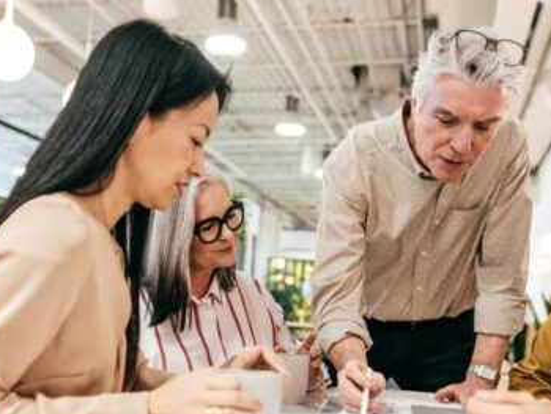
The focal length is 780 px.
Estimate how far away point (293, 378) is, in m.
1.384
